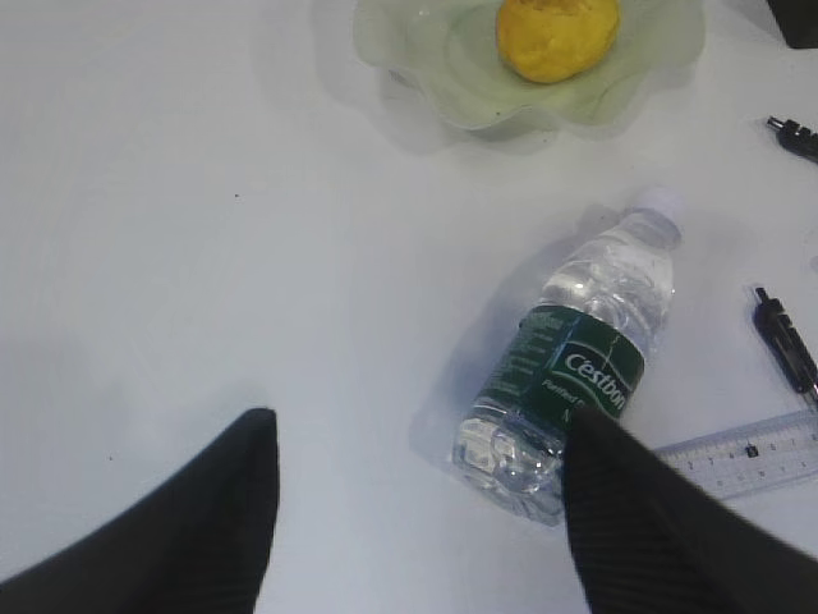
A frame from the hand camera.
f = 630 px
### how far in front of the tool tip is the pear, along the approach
12 in

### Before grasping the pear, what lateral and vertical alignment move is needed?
right by 3 in, up by 3 in

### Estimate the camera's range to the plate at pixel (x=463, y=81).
17 in

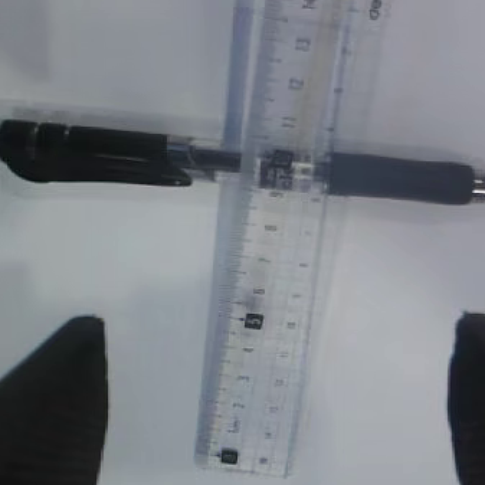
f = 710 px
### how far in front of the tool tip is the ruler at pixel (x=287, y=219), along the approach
3 in

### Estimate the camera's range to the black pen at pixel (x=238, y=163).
7 in

